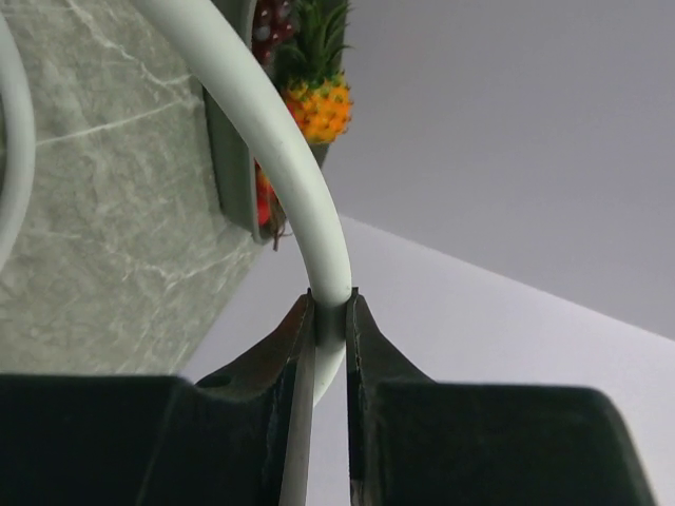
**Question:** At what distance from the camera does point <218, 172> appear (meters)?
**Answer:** approx. 0.484 m

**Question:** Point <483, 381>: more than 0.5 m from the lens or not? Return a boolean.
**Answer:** true

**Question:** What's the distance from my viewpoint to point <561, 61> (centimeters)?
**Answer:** approx. 52.2 cm

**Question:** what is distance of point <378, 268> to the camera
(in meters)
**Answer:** approx. 0.819 m

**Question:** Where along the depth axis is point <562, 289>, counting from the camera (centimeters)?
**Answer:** approx. 80.9 cm

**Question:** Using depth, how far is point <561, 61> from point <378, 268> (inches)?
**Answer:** approx. 18.0 in

